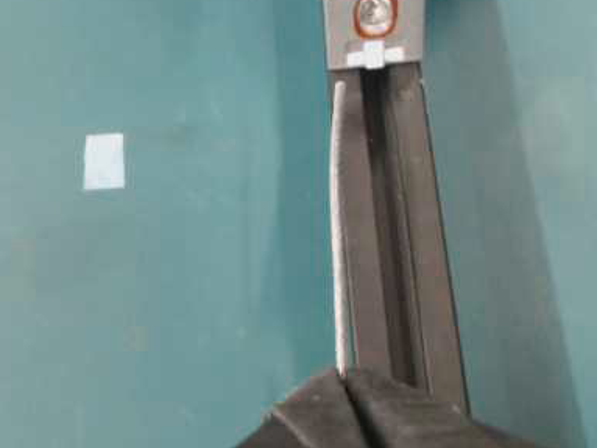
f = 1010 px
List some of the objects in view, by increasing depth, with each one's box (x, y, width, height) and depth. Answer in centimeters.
dark aluminum extrusion rail: [330, 62, 138, 350], 19.8 cm
white tape piece: [84, 133, 42, 57], 26.5 cm

